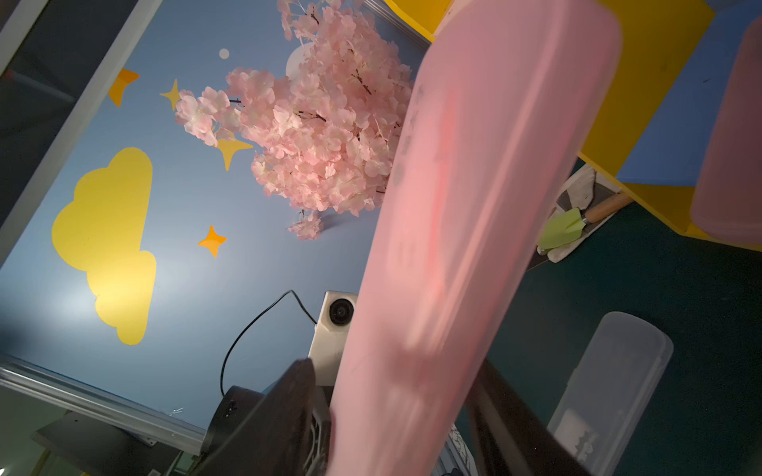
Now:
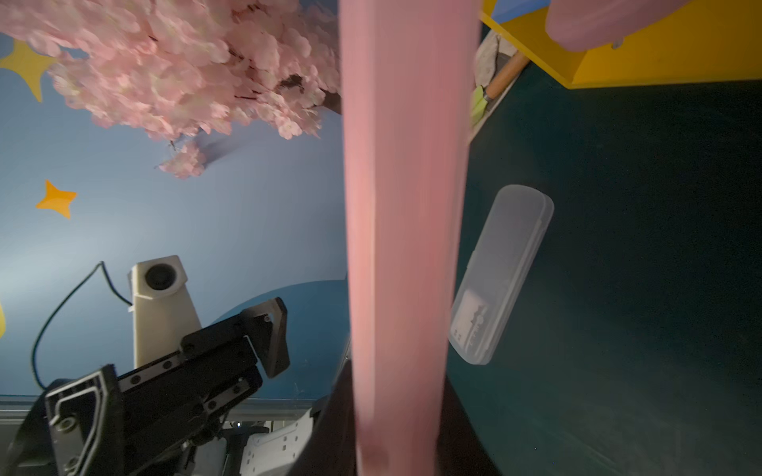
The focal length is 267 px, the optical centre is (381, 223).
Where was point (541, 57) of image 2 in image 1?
[657, 210]
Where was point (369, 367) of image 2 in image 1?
moved
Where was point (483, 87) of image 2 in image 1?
[581, 210]
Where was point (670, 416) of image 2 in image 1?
out of view
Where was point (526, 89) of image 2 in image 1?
[629, 222]
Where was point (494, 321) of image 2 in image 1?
[606, 453]
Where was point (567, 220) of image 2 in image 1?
[691, 365]
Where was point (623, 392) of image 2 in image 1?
out of view
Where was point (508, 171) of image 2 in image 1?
[613, 296]
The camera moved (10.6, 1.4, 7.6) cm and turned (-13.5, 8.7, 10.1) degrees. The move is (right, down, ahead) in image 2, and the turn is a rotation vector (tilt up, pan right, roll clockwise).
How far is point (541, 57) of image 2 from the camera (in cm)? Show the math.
In image 1: (657, 210)
Lens distortion: small, but non-square pixels can throw off triangulation
Depth by eye ≈ 28.8 cm
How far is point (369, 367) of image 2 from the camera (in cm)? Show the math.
In image 1: it moved, so can't triangulate
Depth by eye ≈ 6.2 cm
